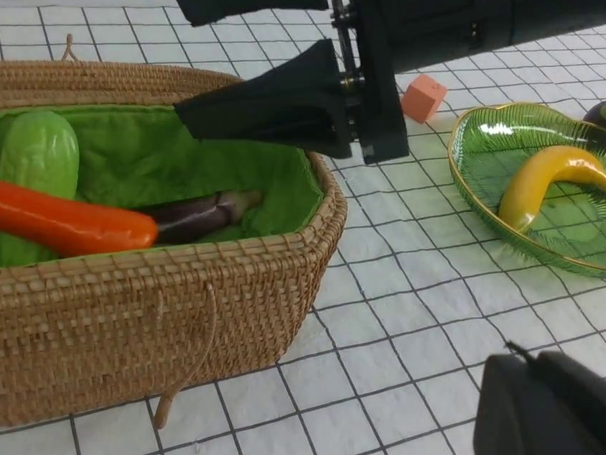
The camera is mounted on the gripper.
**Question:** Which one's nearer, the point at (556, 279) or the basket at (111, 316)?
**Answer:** The basket at (111, 316)

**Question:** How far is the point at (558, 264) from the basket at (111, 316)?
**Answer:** 42.7 centimeters

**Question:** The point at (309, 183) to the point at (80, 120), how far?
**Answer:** 16.2 centimeters

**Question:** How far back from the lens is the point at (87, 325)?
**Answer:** 34.9 centimeters

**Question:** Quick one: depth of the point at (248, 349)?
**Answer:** 43.7 centimeters

